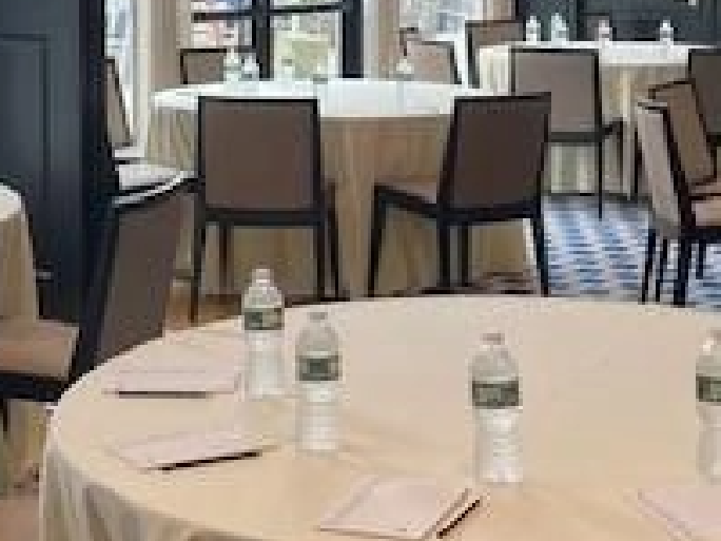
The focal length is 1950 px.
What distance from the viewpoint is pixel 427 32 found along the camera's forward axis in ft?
44.0

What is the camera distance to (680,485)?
2.76 meters

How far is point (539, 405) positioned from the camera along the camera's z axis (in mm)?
3219

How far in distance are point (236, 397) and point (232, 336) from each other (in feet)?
1.56

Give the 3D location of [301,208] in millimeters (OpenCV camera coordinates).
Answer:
(-233, -248, 7757)

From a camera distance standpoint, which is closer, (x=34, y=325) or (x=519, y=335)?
(x=519, y=335)

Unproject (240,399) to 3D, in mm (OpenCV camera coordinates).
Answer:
(-200, 215, 3274)

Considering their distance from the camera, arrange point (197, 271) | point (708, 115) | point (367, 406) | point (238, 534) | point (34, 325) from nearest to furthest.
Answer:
point (238, 534), point (367, 406), point (34, 325), point (197, 271), point (708, 115)

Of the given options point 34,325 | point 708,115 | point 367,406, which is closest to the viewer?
point 367,406

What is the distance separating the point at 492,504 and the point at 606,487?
18 centimetres

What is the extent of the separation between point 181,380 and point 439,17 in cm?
1049

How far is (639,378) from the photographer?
341 centimetres

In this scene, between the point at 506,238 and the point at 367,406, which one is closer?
the point at 367,406

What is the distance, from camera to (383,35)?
12.7 meters

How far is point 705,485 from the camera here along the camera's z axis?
9.06ft

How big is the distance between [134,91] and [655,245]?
11.4ft

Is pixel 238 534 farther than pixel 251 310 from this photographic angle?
No

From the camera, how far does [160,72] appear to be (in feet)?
34.0

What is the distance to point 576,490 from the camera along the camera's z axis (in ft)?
9.07

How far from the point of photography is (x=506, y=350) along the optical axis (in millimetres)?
3290

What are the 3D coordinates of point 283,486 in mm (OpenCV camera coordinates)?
(-111, 310, 2813)

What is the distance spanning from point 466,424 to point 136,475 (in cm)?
55

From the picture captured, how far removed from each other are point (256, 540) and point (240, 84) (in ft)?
22.6
